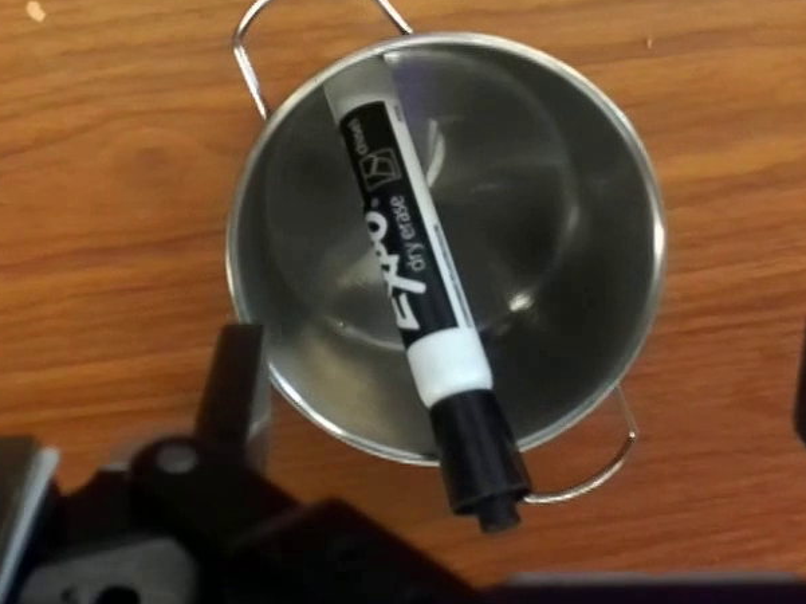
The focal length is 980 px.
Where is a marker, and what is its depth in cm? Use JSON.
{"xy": [483, 469], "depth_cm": 20.8}
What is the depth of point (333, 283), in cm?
27.9
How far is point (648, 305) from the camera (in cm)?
21.8
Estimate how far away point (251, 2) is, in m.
0.267
